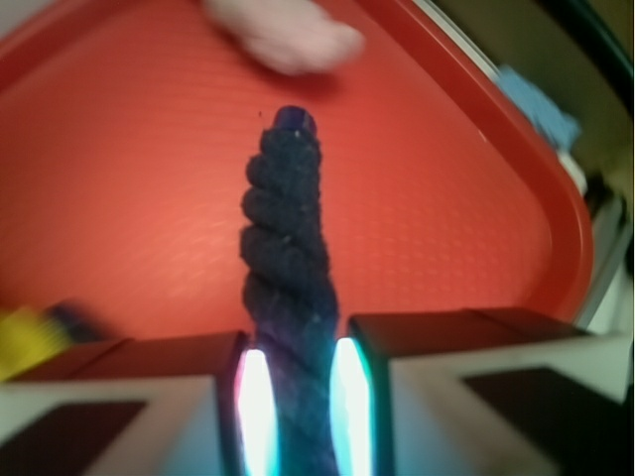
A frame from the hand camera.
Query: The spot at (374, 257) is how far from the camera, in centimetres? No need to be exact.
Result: Approx. 17 cm.
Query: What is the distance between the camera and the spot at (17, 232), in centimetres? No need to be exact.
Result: Approx. 14 cm.
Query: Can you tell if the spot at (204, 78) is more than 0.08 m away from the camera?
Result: Yes.
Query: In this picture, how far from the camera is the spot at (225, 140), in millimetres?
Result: Approx. 165 mm.
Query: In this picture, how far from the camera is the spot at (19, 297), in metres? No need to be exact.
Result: Approx. 0.13 m.
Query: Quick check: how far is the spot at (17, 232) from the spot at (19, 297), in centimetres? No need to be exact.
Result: Approx. 3 cm.
